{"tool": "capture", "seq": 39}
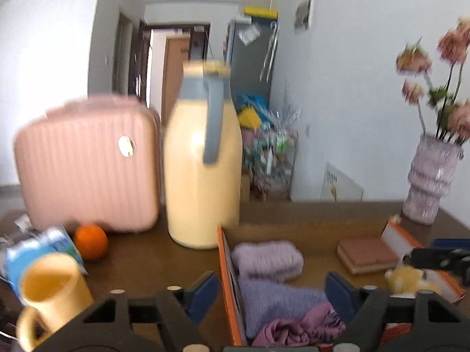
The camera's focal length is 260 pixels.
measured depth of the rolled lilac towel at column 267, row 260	37.5 cm
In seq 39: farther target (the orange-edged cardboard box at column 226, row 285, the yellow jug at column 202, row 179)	The yellow jug
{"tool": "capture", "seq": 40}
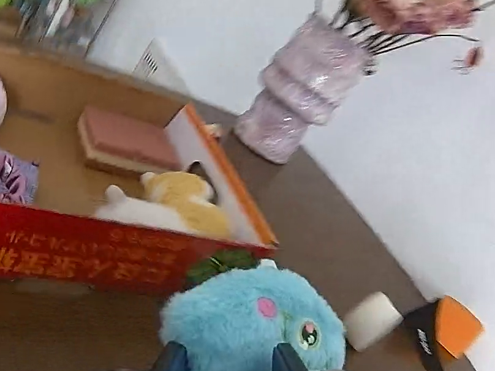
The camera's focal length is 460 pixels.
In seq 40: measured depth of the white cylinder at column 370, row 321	43.3 cm
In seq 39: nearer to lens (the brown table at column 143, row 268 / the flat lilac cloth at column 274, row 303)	The flat lilac cloth
